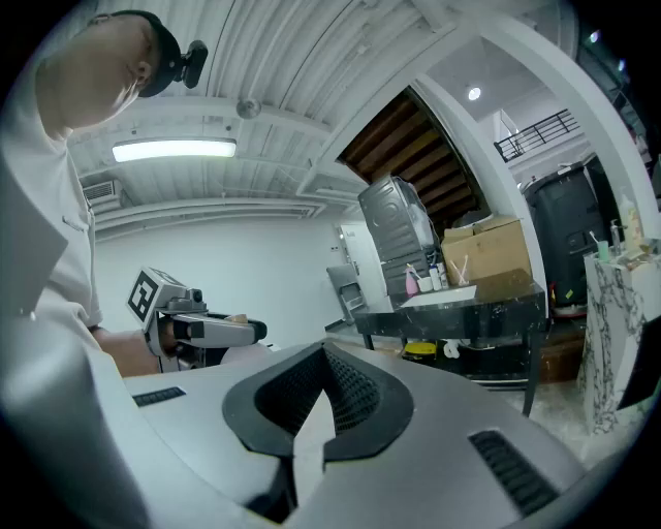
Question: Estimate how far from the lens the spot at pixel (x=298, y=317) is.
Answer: 2.518 meters

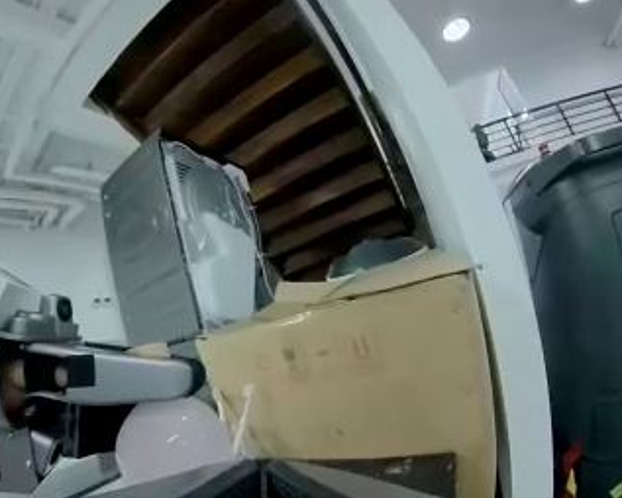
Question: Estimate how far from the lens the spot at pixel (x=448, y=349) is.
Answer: 0.380 meters

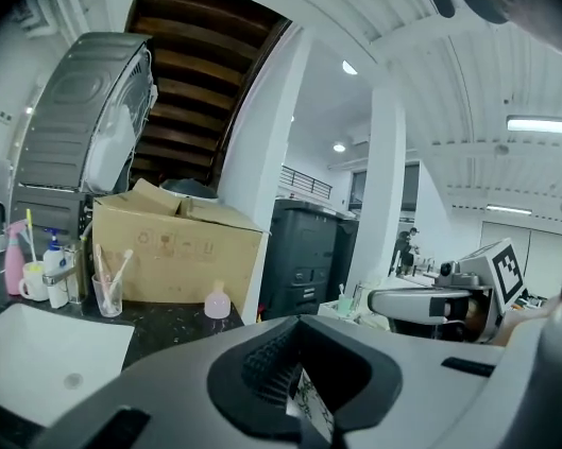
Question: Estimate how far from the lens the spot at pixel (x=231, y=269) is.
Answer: 0.506 meters

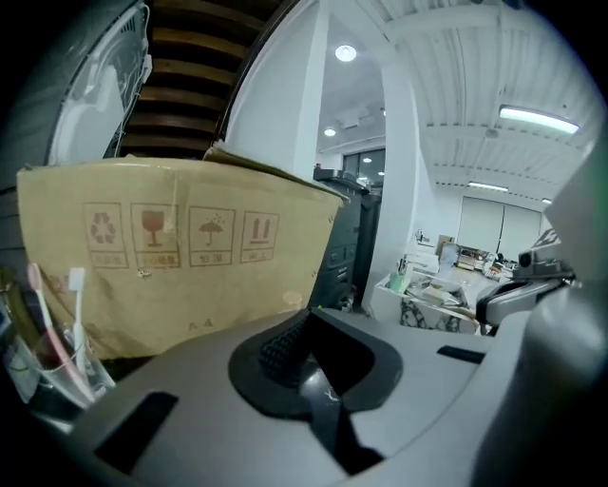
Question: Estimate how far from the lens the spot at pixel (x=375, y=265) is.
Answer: 1.089 meters

